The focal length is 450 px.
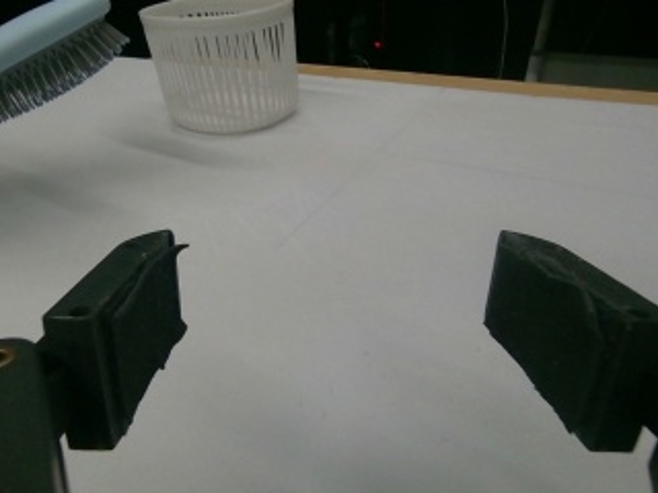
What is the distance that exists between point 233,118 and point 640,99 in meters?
0.375

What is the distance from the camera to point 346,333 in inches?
7.64

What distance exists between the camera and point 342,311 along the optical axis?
20.5 cm

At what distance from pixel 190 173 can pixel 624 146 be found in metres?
0.304

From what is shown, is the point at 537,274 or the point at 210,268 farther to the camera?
the point at 210,268

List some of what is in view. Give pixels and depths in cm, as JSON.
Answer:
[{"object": "hairbrush", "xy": [31, 64], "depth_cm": 25.4}, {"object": "basket", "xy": [223, 64], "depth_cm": 33.9}]

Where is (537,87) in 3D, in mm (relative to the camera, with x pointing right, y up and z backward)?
(214, 164, -474)

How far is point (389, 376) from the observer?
17.5 centimetres

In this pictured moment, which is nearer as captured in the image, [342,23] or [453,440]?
[453,440]

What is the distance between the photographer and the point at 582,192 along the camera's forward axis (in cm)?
27.4

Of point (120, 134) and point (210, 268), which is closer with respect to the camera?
point (210, 268)

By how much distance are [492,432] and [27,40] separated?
30.4 cm

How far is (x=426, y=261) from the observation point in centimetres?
22.9

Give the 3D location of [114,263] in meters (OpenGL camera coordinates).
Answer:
(-0.040, -0.003, -0.081)

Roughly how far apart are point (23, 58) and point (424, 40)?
171.0cm

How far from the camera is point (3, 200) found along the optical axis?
12.25 inches

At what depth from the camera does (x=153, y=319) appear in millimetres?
83

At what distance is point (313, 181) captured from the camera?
0.302 metres
